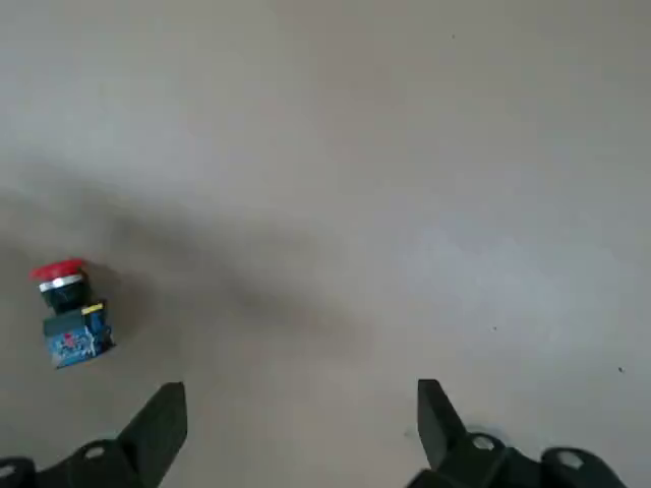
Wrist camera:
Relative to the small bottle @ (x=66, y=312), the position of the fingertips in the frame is lower.
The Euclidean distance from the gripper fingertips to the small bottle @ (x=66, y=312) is 0.236 m.
